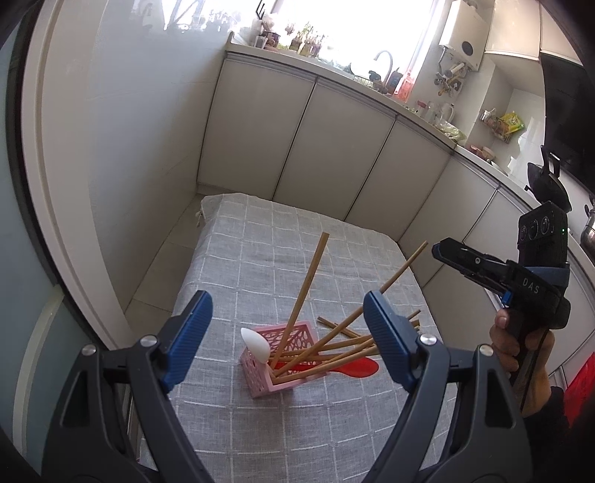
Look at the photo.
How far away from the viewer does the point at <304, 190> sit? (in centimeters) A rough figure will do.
approx. 108 cm
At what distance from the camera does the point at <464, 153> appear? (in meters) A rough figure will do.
approx. 0.83 m
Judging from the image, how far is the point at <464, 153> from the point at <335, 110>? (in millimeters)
approx. 674 mm
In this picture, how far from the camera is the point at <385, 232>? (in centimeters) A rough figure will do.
approx. 123 cm
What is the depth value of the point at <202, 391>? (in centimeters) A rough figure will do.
approx. 23 cm
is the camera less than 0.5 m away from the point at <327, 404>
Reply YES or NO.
YES
